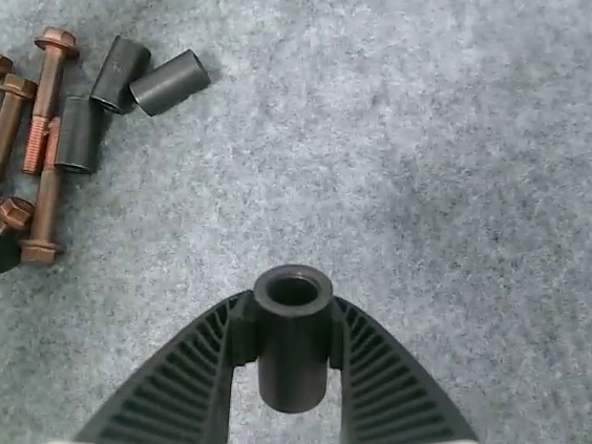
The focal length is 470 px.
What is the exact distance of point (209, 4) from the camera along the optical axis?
24.7 cm

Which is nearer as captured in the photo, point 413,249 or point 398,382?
point 398,382

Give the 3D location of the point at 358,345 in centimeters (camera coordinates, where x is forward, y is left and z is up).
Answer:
(11.0, -1.5, -2.9)

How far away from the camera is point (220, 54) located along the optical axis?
0.24 meters

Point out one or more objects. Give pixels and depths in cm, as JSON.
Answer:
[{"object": "black sleeve", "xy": [291, 372], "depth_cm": 12.2}]

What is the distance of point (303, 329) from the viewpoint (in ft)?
0.37

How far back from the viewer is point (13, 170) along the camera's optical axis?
25.3 centimetres

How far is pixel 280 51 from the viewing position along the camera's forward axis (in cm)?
23.4

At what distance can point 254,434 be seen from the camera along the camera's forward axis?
0.672 feet

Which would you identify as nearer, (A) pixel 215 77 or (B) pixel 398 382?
(B) pixel 398 382

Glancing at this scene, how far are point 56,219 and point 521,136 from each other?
0.22m

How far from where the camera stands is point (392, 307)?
7.96 inches

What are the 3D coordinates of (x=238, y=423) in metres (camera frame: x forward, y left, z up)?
(0.207, 0.025, -0.088)

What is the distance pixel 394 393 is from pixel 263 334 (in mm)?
39

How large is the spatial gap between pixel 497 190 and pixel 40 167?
221 millimetres

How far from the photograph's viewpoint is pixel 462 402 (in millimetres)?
190

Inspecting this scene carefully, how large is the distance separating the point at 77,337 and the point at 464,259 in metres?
0.18

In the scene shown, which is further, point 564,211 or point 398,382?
point 564,211
